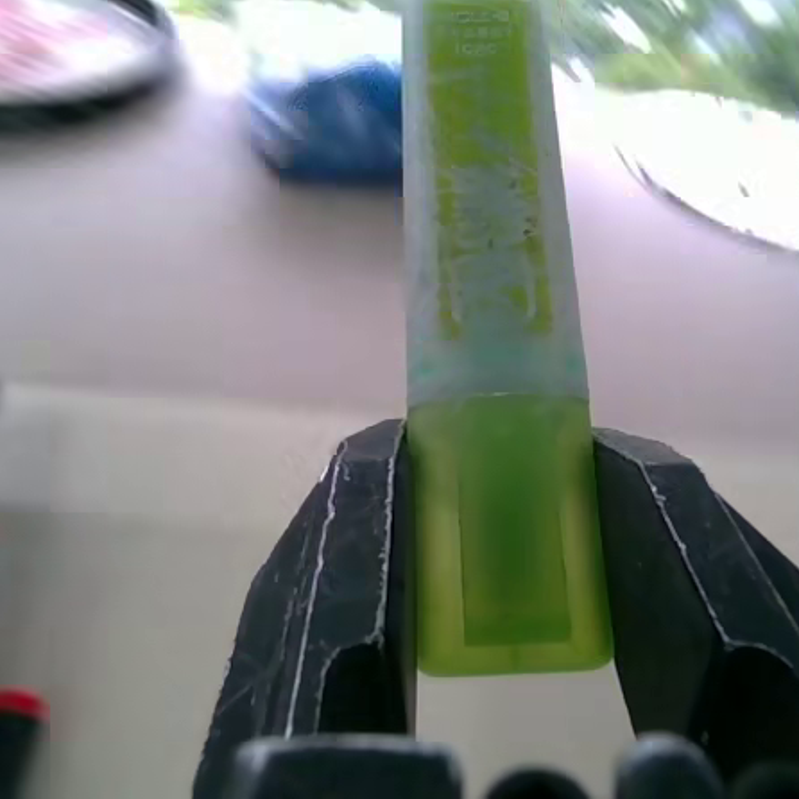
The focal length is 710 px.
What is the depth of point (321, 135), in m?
0.332
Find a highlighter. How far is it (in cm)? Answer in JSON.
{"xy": [497, 335], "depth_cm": 9.3}
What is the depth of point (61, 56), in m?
0.360
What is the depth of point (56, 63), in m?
0.353
